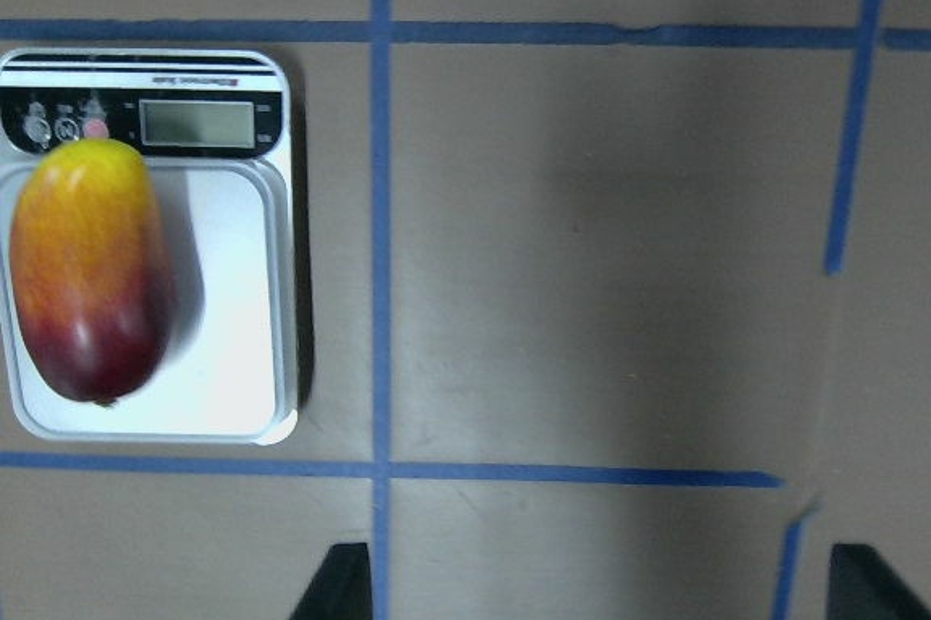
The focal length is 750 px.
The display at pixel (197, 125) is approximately 0.023 m in width.
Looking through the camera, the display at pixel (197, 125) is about 0.376 m away.
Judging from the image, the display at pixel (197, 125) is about 0.055 m long.
